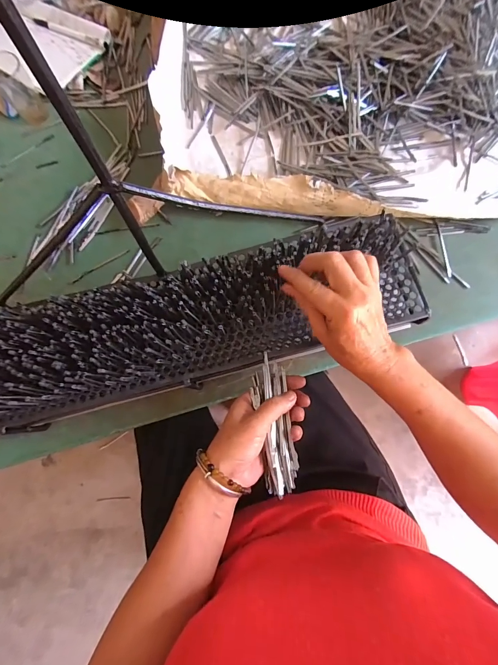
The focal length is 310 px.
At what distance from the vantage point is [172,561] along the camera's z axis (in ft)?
0.934

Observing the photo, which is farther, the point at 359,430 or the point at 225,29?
the point at 225,29

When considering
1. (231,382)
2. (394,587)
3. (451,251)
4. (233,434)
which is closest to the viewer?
(394,587)

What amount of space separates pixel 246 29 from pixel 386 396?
692 millimetres

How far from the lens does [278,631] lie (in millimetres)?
221

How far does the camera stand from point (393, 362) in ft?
0.988

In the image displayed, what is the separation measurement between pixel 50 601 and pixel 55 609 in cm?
3.1

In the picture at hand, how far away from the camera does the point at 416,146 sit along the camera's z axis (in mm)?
532

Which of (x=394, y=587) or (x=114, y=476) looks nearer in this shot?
(x=394, y=587)

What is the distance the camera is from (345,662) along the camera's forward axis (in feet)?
0.629

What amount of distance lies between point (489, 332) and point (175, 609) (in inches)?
47.94

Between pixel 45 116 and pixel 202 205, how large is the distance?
49.8cm

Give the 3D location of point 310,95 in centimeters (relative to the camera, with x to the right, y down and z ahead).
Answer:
(10.3, -40.0, 53.0)

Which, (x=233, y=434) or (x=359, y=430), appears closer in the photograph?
(x=233, y=434)

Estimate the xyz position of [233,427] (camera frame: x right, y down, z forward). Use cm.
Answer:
(-1.5, 9.5, 31.6)

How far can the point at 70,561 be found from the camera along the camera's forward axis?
0.939 metres

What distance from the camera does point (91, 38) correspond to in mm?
571

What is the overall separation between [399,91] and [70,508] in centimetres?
130.2

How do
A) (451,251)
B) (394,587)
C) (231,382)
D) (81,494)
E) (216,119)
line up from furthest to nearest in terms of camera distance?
1. (81,494)
2. (216,119)
3. (451,251)
4. (231,382)
5. (394,587)

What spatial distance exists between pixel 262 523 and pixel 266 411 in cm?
14.7

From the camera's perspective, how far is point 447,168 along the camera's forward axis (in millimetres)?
503

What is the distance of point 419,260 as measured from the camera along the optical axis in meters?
0.484

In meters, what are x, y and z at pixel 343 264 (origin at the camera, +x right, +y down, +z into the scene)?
(0.085, -0.060, 0.280)
